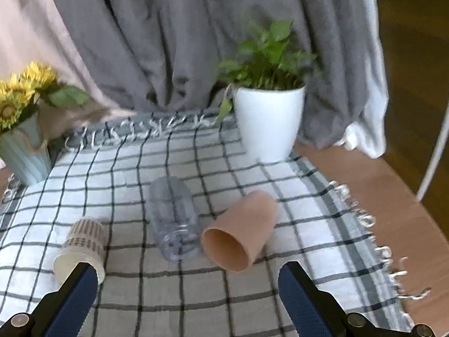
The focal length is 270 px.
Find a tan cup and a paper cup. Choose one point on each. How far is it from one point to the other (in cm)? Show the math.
Tan cup: pixel (230, 251), depth ≈ 34.9 cm
Paper cup: pixel (86, 241), depth ≈ 34.2 cm
Offset across the image ≈ 19.6 cm
Depth offset = 34.9 - 34.2 = 0.7 cm
Straight-line distance = √(offset across the image² + depth offset²) = √(19.6² + 0.7²) = 19.6 cm
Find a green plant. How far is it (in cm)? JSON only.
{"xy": [275, 63], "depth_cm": 38.2}
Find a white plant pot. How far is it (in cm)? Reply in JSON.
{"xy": [269, 118], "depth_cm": 44.8}
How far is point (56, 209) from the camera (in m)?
0.49
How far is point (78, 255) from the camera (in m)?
0.32
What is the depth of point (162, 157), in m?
0.58
